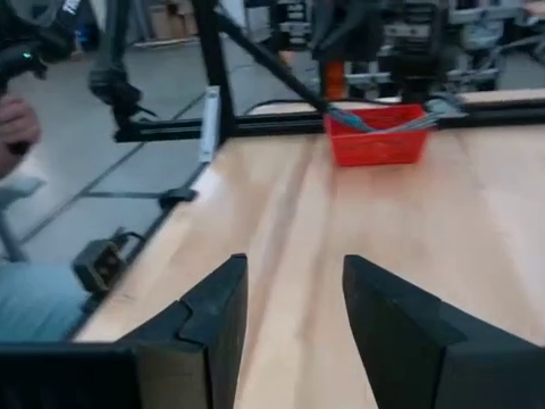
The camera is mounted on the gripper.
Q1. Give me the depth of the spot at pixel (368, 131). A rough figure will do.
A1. approx. 24in

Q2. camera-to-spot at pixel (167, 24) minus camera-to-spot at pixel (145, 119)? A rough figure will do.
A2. approx. 167in

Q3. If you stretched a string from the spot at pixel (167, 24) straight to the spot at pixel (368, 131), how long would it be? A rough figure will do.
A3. approx. 210in

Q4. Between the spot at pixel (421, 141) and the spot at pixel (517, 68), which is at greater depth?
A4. the spot at pixel (517, 68)

